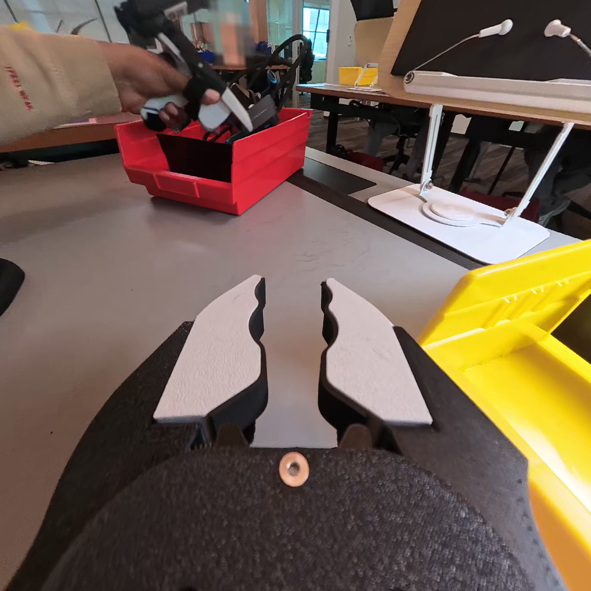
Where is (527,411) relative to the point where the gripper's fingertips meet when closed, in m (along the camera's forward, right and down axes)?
(0.032, 0.166, 0.091)

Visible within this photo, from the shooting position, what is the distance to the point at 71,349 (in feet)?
0.690

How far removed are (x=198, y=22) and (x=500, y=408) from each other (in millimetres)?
6335

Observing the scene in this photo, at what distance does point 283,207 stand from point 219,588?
421 millimetres

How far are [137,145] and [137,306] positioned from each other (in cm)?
30.8

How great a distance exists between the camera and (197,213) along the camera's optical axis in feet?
1.288

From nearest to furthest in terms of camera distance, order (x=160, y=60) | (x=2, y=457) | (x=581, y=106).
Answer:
(x=2, y=457) → (x=581, y=106) → (x=160, y=60)

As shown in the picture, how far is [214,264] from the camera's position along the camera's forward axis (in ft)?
0.979

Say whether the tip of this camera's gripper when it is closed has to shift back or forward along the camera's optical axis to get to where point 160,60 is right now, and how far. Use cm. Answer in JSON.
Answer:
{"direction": "forward", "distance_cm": 17.1}

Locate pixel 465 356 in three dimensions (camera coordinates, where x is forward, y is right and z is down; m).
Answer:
(0.179, 0.123, 0.044)

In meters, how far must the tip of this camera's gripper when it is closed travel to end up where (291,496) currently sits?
0.108

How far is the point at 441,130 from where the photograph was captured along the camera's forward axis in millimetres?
1606

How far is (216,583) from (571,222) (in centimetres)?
275.0

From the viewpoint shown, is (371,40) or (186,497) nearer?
(186,497)

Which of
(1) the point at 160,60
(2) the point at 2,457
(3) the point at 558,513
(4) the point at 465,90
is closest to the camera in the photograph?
(3) the point at 558,513

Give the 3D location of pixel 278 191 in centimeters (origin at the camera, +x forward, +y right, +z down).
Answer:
(46.0, -3.1, -19.3)

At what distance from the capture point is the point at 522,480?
0.336 feet

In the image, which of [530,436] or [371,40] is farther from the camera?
[371,40]

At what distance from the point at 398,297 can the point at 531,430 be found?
139 millimetres

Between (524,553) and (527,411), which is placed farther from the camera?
(527,411)

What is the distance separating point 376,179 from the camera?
50.8 centimetres

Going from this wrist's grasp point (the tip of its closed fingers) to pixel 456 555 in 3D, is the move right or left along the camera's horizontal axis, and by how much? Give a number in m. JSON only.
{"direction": "right", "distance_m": 0.027}

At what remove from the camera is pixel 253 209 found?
406mm

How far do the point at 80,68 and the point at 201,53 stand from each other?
3970 mm

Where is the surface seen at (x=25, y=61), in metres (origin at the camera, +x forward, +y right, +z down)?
(0.259, -0.282, -0.244)

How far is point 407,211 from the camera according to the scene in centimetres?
39.6

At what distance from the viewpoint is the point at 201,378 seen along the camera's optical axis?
0.236 feet
